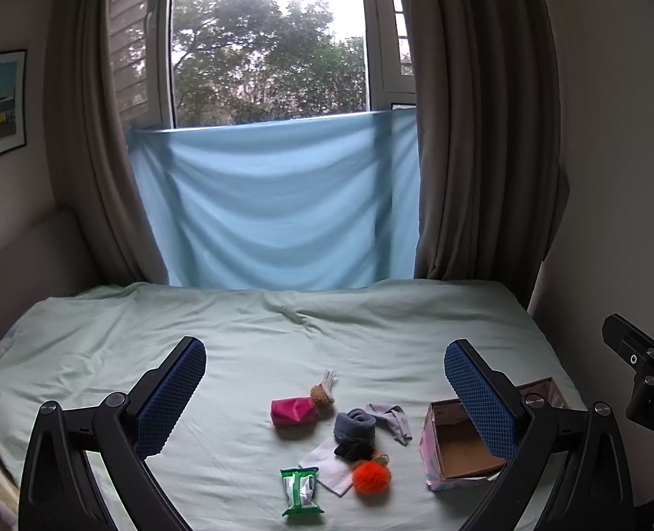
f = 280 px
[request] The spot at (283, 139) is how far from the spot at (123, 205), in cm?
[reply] approximately 73.4 cm
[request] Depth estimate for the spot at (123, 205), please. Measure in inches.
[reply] approximately 37.6 in
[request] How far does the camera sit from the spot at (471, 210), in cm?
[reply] approximately 88.1 cm
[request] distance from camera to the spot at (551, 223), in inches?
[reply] approximately 31.6 in
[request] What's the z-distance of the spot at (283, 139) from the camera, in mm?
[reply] approximately 1005 mm
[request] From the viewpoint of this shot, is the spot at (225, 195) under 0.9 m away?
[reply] no
